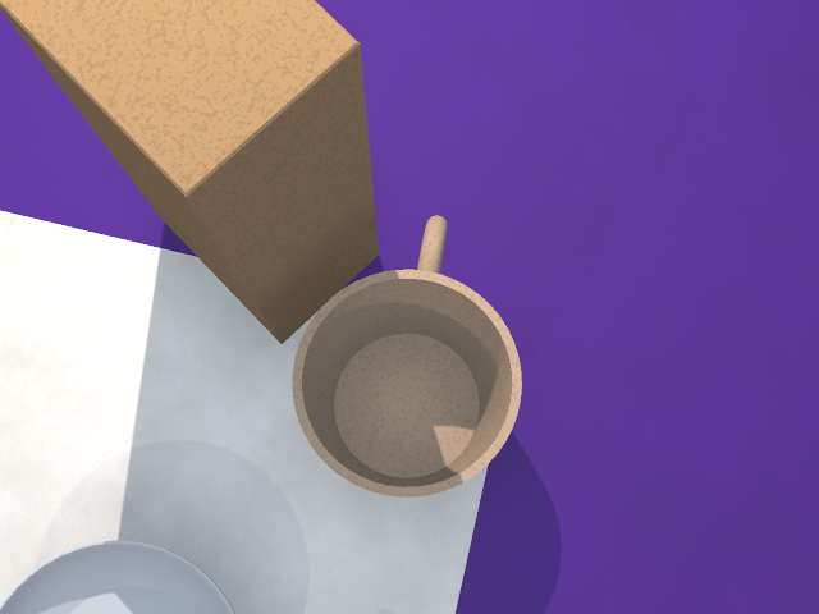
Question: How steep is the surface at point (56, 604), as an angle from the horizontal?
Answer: 35 deg.

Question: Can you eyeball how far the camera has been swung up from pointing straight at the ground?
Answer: 12 deg.

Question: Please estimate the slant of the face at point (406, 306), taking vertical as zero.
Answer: 6 deg.

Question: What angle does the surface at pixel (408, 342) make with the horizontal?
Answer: 0 deg.

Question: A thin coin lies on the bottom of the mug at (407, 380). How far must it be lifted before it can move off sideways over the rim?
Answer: 0.083 meters.

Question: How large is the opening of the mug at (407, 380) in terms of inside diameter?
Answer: 0.089 meters.

